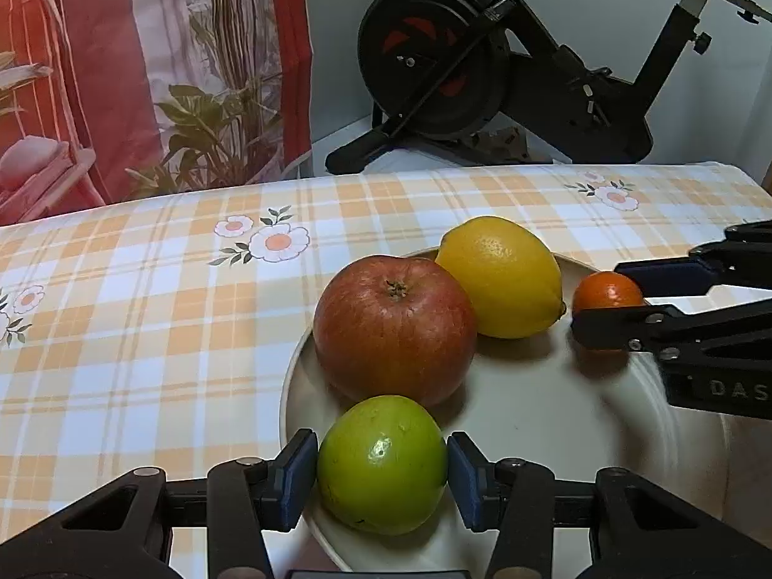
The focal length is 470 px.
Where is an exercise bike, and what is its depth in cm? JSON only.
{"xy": [515, 75], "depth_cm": 102.2}
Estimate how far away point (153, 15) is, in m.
0.467
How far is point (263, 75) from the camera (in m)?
0.715
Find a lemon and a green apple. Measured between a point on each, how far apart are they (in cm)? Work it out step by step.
Lemon: pixel (500, 276), depth ≈ 19.8 cm
Green apple: pixel (384, 464), depth ≈ 13.3 cm
Gap across the image ≈ 8.1 cm
Depth gap = 19.8 − 13.3 = 6.5 cm
Total distance = √(gap across the image² + depth gap²) = √(8.1² + 6.5²) = 10.4 cm
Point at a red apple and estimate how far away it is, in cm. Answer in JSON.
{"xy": [396, 335], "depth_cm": 16.6}
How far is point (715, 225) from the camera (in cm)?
32.3
